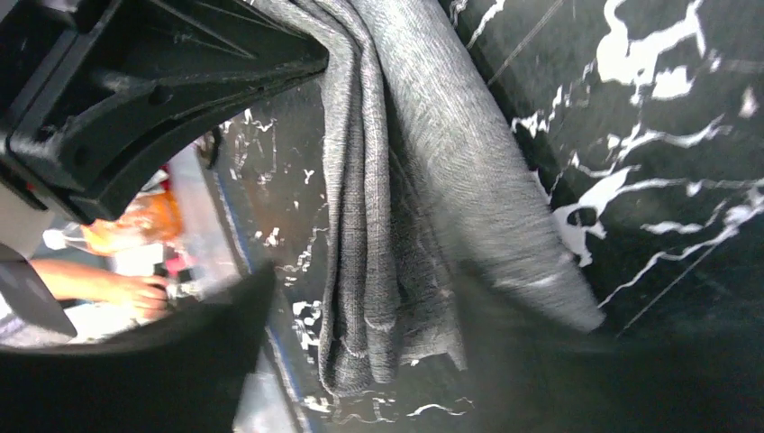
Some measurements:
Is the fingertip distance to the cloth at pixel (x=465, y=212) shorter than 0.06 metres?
yes
